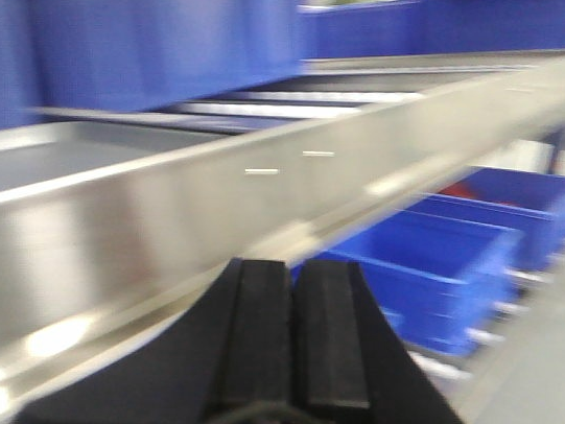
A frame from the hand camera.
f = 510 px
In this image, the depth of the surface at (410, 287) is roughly 40.3 in.
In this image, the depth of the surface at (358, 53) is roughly 53.7 in.
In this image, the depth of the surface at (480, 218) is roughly 52.4 in.
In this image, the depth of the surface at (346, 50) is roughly 53.5 in.
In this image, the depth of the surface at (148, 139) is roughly 20.4 in.
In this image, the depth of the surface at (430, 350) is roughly 39.6 in.
